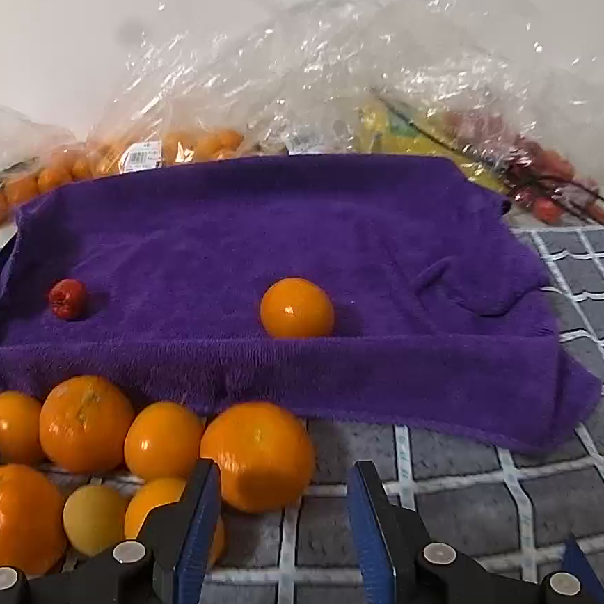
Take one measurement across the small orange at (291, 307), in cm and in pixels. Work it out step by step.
True span ≈ 3.2 cm
Opposite edges: (260, 307), (332, 307)
Apparent span = 332 - 260 = 72 px
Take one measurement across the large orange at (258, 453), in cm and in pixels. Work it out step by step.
True span ≈ 4.0 cm
Opposite edges: (234, 405), (285, 506)
Apparent span = √((285 - 234)² + (506 - 405)²) = 113 px
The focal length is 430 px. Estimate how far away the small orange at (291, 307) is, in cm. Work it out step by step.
Depth = focal length · true span / apparent span = 430 · 3.2 / 72 = 19.1 cm
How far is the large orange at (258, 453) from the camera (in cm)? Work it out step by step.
Depth = focal length · true span / apparent span = 430 · 4.0 / 113 = 15.2 cm
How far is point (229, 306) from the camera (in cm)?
23.0
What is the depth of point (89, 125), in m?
0.420
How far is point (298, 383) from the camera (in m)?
0.167
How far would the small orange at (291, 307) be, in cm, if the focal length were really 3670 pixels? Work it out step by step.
Depth = focal length · true span / apparent span = 3670 · 3.2 / 72 = 163.1 cm
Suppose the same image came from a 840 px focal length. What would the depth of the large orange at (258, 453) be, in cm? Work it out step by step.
Depth = focal length · true span / apparent span = 840 · 4.0 / 113 = 29.7 cm
